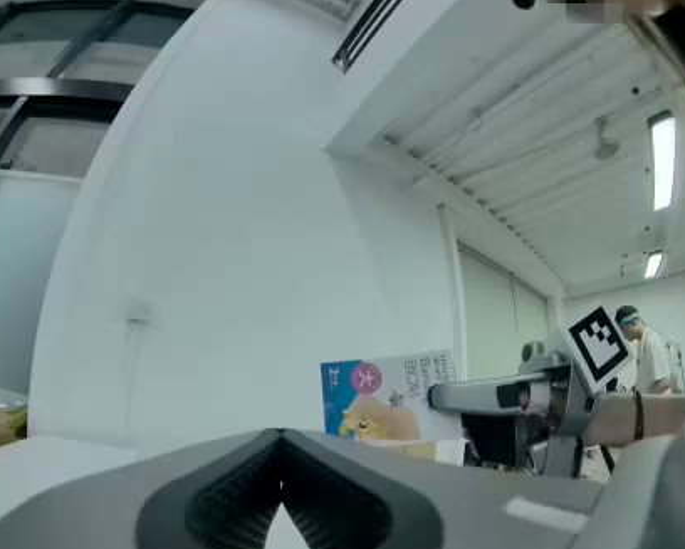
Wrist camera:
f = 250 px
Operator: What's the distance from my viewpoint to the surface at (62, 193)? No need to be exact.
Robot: Close to 85 cm.
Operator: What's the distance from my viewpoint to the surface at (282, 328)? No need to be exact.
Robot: Close to 104 cm.
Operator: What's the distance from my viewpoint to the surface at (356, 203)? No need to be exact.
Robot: Close to 155 cm.
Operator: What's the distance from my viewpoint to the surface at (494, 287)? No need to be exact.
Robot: Close to 277 cm.
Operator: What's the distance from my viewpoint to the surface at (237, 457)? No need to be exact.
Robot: Close to 7 cm.
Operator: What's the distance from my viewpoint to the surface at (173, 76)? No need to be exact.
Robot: Close to 111 cm.
